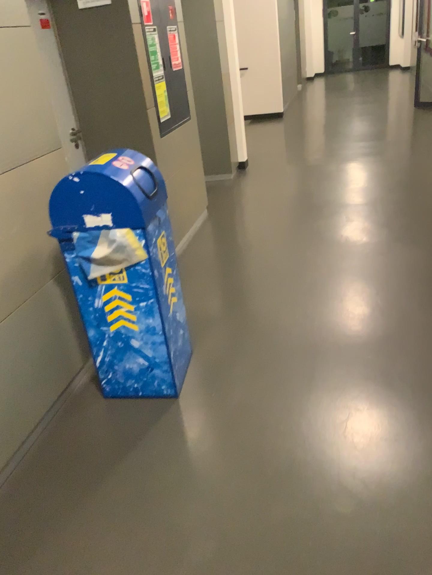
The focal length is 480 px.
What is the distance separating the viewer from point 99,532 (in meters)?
1.63

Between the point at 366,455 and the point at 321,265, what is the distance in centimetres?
160

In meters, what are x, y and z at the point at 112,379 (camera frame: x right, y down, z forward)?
(-0.48, 0.46, 2.24)

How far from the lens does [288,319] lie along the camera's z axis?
2.66m

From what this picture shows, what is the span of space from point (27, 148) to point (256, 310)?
1.48 meters

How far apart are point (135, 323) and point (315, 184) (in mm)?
3212

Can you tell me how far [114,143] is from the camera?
131 inches

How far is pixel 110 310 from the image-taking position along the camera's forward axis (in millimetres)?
2066

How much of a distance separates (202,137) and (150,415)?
139 inches

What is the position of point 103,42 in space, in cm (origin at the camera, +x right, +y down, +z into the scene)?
(-70, -151, 304)

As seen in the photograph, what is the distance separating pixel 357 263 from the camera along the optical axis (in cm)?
315

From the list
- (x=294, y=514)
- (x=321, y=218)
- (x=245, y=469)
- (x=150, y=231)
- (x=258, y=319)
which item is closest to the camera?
(x=294, y=514)

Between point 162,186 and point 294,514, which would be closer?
point 294,514

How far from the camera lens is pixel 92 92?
3193 mm

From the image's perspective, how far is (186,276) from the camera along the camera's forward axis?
329cm

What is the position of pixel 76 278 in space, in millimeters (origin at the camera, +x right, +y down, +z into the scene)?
(-583, -11, 2031)

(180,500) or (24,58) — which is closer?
(180,500)

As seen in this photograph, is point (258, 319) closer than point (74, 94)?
Yes

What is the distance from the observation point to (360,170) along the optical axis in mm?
4988

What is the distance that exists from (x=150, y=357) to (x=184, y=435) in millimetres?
376

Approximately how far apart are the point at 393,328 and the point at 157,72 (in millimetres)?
2337

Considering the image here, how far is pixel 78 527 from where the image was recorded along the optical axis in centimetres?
166

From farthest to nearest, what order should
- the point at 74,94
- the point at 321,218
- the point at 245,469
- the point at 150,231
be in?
the point at 321,218, the point at 74,94, the point at 150,231, the point at 245,469
